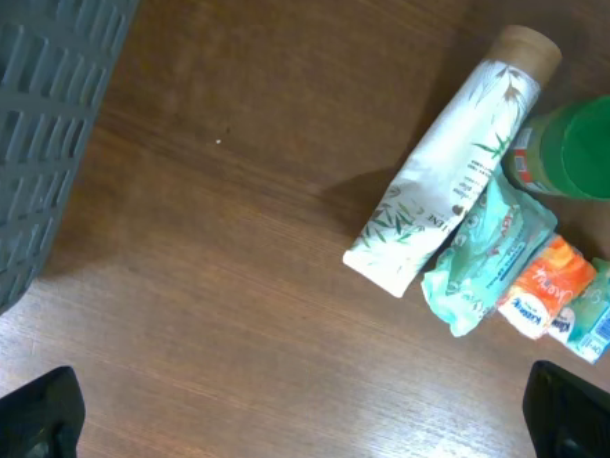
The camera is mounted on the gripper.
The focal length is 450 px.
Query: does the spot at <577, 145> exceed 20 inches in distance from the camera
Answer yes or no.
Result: no
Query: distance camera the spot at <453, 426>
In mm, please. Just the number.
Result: 398
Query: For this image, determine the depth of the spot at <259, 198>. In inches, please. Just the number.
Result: 14.2
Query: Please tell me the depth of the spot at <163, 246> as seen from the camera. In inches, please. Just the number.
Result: 14.4
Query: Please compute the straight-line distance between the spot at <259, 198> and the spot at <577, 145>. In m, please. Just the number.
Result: 0.225
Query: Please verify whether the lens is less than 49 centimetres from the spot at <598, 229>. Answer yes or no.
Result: yes
